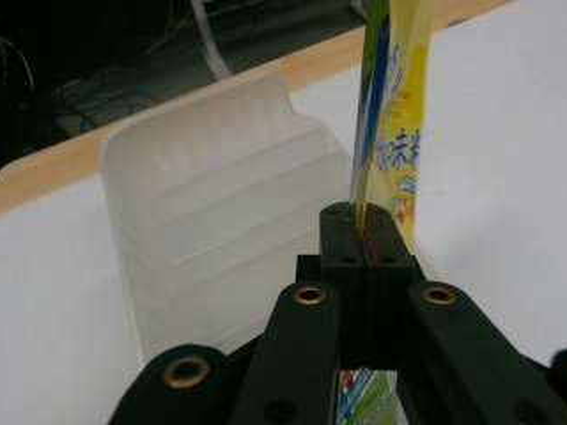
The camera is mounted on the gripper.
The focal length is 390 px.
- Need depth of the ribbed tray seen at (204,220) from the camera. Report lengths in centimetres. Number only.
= 22.8
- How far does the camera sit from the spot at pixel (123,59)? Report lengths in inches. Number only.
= 63.3
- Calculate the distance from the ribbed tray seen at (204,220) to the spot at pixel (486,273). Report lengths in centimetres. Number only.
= 18.4
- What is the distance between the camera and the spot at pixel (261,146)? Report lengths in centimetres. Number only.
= 27.8
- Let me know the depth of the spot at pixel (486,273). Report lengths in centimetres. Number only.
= 24.4
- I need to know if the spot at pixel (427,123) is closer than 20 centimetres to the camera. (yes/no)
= no
